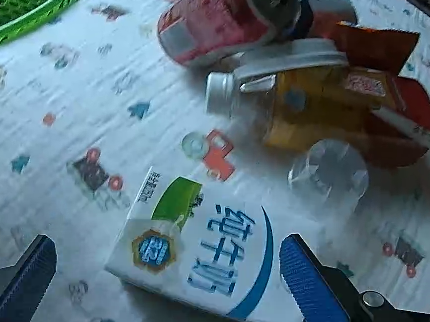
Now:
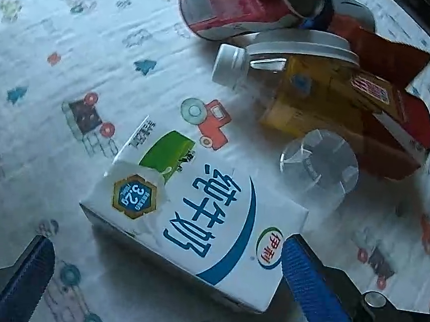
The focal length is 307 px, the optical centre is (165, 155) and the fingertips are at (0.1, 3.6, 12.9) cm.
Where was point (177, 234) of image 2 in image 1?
[201, 279]
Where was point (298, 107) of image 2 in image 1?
[296, 123]
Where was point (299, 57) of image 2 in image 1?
[287, 73]
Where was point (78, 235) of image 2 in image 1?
[108, 290]
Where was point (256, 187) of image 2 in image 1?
[269, 215]
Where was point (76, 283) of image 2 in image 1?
out of view
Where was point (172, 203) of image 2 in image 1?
[190, 250]
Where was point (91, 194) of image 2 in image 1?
[112, 256]
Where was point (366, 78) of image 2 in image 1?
[358, 75]
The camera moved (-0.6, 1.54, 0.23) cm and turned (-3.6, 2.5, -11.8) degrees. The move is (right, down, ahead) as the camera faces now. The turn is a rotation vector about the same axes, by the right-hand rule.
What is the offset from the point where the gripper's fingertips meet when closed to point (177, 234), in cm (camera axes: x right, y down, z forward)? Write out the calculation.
Same point in image 1: (201, 279)
Lens distortion: too large to triangulate
Depth by eye ≈ 14.2 cm
Right of the camera = (x - centre x) * depth / focal length = (177 - 165) * 14.2 / 307 = 0.6 cm
Down from the camera = (y - centre y) * depth / focal length = (234 - 155) * 14.2 / 307 = 3.7 cm
Offset = (right, down, depth) - fingertips = (0.6, 3.7, 14.2) - (0.1, 3.6, 12.9) = (0.5, 0.1, 1.3) cm
Is that point where the fingertips would close? maybe
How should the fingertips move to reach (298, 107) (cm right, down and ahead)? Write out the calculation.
Same point in image 1: (296, 123)
Lens distortion: too large to triangulate
Depth by eye ≈ 18.1 cm
Right of the camera ≈ 8.4 cm
Down from the camera ≈ -3.0 cm
Offset = (right, down, depth) - fingertips = (8.4, -3.0, 18.1) - (0.1, 3.6, 12.9) = (8.3, -6.6, 5.2) cm
Is that point where the fingertips would close? no
